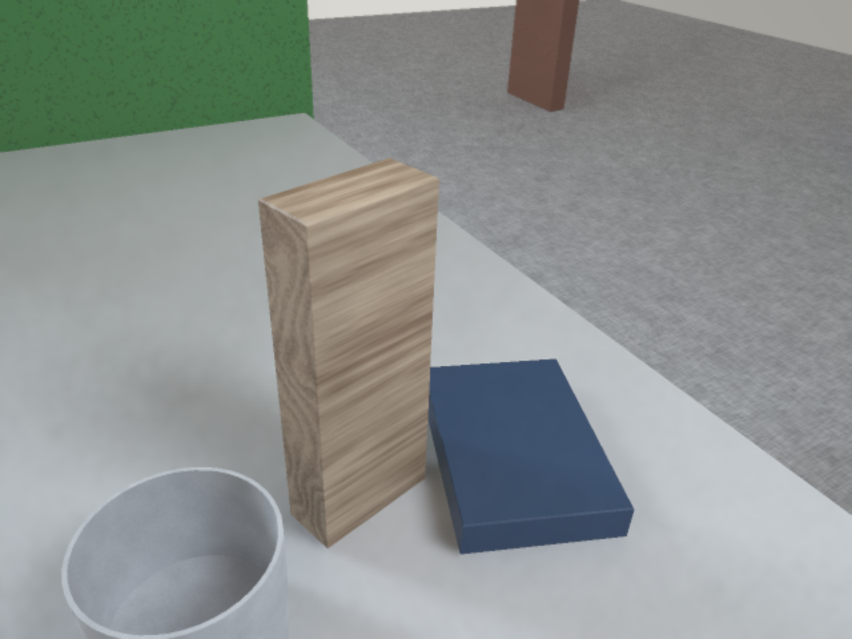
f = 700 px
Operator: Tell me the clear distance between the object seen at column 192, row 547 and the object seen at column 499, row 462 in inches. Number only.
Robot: 3.3
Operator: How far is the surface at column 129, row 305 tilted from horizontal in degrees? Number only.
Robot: 0
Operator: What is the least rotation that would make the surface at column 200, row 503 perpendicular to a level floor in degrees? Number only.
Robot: 1
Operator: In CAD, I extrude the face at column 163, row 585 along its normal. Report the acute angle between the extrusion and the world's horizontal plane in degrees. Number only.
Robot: 90
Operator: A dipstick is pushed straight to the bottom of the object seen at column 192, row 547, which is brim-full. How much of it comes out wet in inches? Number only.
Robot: 2.1
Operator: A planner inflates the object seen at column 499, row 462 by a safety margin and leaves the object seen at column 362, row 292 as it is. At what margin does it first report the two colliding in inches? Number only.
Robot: 0.4
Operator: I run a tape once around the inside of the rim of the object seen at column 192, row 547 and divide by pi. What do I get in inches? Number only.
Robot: 3.0
